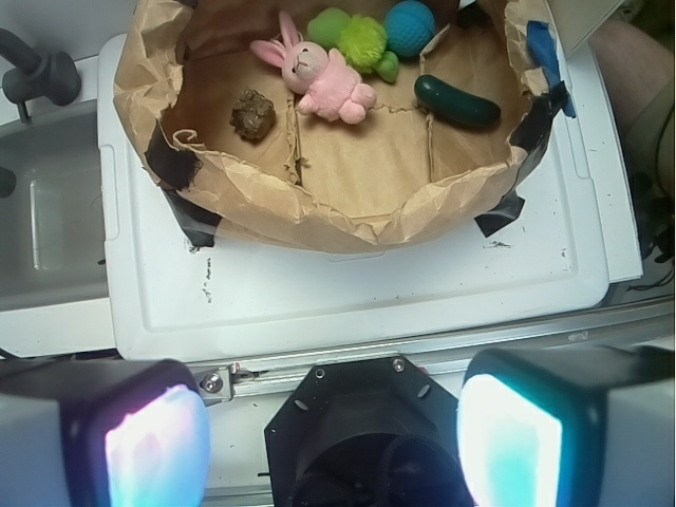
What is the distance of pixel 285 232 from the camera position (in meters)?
0.170

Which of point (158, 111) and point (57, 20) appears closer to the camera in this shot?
point (158, 111)

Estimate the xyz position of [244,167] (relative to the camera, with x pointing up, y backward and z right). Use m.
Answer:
(0.042, -0.159, -0.035)

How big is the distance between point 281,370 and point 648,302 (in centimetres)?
31.1

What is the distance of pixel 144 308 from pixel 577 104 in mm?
403

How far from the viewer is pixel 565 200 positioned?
27.3 centimetres

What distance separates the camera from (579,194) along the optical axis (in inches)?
10.74

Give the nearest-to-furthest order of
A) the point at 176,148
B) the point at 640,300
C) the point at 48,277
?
the point at 176,148 < the point at 640,300 < the point at 48,277

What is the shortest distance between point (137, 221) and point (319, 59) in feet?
0.635

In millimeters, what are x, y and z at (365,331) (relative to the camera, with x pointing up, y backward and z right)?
(-56, -272, 35)

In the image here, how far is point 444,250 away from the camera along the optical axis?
274 mm

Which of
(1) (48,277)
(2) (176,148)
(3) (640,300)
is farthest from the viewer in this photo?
(1) (48,277)

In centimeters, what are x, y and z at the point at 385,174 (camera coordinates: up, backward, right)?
(6.7, -27.6, 5.1)

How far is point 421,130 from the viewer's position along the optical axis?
0.910ft

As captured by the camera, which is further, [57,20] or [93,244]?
[93,244]

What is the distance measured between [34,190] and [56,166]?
43 millimetres

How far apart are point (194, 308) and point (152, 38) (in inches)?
7.45

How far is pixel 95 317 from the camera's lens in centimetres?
31.2

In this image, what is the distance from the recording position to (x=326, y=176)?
0.912ft

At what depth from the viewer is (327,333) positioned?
273 millimetres

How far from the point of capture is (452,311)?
0.270m

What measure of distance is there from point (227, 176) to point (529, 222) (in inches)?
9.42

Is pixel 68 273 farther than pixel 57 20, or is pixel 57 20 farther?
pixel 68 273
